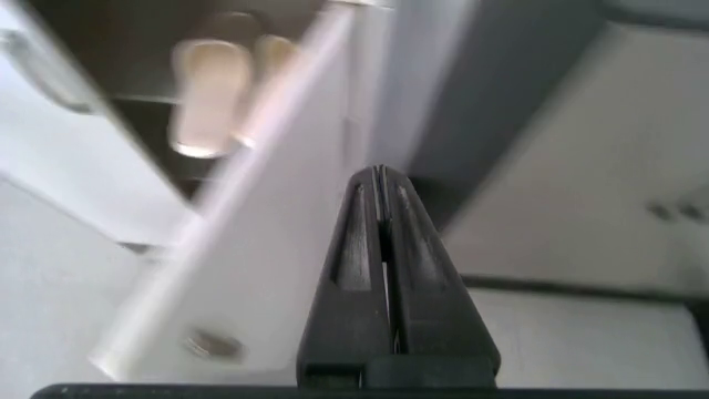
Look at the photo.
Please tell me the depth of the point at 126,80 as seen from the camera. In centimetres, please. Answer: 49.5 centimetres
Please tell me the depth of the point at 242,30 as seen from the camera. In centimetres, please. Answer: 49.4 centimetres
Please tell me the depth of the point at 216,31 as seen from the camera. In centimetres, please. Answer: 49.5 centimetres
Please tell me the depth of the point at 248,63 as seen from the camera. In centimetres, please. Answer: 48.2 centimetres
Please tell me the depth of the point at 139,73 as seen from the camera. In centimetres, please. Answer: 49.9 centimetres
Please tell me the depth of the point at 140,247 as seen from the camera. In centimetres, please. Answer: 94.3 centimetres
